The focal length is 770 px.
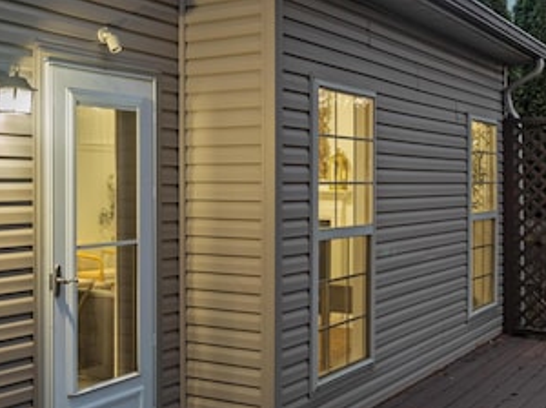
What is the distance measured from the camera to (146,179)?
3838 millimetres

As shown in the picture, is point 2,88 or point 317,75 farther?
point 317,75

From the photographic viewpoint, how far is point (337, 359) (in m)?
4.66

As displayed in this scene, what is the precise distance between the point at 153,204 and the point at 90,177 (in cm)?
48

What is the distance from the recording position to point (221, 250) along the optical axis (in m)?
4.05

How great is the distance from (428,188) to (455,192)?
629mm

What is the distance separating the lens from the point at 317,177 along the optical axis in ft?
14.2

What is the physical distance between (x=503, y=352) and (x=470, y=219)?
1.17 m

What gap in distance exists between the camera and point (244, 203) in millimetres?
3975

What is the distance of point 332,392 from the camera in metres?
4.53

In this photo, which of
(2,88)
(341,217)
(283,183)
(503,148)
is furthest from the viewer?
(503,148)

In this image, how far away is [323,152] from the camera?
4461 mm

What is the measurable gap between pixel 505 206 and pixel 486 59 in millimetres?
1477

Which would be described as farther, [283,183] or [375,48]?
[375,48]

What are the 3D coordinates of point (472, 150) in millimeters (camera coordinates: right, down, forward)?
(1722, -473, 6804)

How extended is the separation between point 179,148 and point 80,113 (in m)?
0.76

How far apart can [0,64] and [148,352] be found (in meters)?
1.62

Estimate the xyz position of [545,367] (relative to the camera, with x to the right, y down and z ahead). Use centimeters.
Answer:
(213, 128, 628)

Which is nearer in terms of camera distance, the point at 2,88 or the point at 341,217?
the point at 2,88

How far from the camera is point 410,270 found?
5.61m

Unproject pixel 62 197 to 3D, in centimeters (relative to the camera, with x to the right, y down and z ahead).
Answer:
(-93, -3, 333)

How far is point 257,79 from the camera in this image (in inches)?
153

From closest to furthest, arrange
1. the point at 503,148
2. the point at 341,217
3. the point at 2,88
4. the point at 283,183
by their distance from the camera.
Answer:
the point at 2,88
the point at 283,183
the point at 341,217
the point at 503,148
